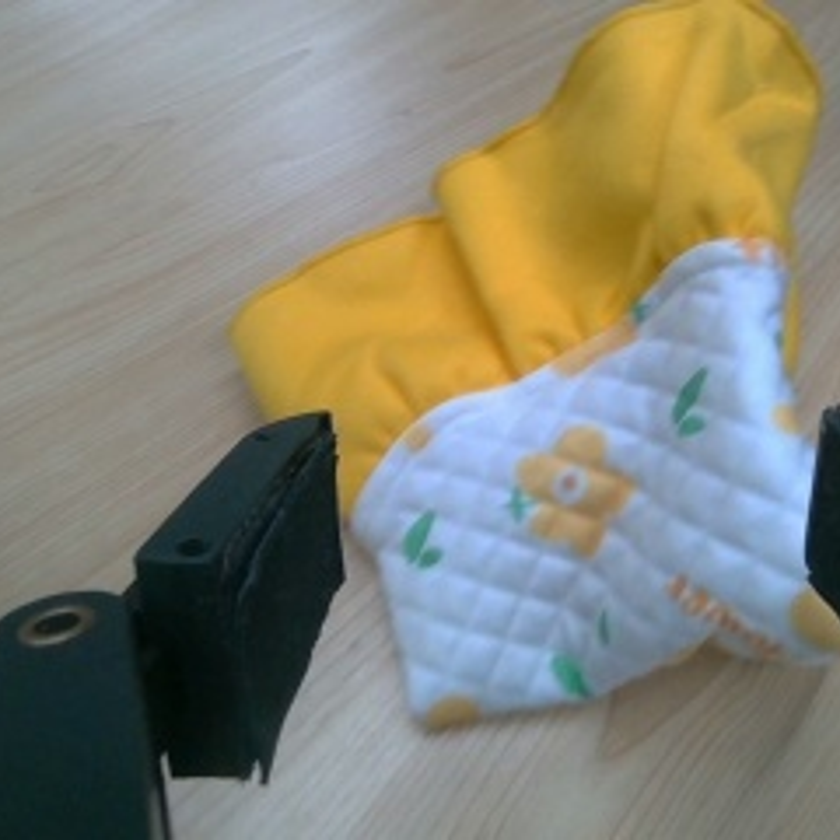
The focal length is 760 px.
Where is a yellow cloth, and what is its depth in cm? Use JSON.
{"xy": [652, 166], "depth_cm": 18.1}
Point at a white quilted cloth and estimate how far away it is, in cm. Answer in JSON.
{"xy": [582, 509], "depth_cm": 18.0}
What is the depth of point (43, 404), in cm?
23.4
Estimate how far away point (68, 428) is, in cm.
22.9
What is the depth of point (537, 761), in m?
0.185
